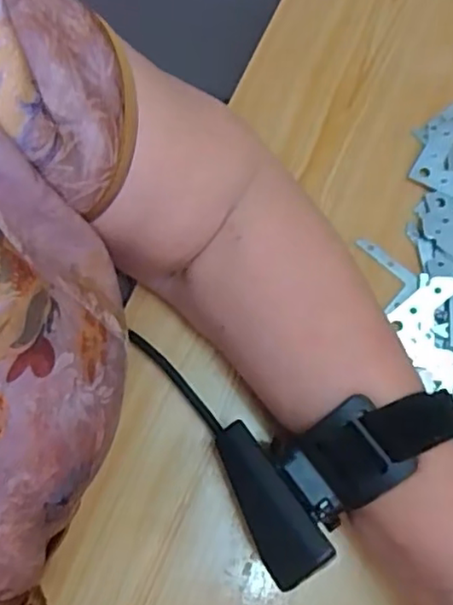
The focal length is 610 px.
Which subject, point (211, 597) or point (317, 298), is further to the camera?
point (211, 597)

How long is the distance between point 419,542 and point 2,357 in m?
0.167

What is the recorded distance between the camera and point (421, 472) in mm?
238

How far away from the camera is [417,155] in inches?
14.42

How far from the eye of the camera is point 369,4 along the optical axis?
412 millimetres

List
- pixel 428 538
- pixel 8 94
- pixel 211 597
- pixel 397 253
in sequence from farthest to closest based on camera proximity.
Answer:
pixel 397 253 > pixel 211 597 > pixel 428 538 > pixel 8 94

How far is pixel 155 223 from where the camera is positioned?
257 mm

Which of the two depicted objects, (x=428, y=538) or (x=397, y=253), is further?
(x=397, y=253)

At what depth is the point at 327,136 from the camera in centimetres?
38.4

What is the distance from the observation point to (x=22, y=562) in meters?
0.206

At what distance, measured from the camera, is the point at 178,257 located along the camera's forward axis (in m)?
0.278

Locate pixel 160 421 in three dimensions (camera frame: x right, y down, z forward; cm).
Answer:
(-3.5, 6.1, 31.5)

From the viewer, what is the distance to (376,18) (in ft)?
1.315

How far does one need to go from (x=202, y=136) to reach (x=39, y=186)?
0.313 ft

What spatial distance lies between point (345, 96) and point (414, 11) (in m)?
0.078

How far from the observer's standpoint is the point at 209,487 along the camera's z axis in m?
0.310

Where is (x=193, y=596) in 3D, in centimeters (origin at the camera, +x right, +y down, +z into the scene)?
(-1.7, 14.1, 29.6)

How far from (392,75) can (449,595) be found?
0.295 metres

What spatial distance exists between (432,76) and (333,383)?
232 mm

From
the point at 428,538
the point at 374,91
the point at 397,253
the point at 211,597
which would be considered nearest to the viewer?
the point at 428,538

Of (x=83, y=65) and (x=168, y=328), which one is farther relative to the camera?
(x=168, y=328)

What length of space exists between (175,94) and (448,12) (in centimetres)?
24.3

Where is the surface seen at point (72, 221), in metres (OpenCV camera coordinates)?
(-0.054, -0.028, 0.209)
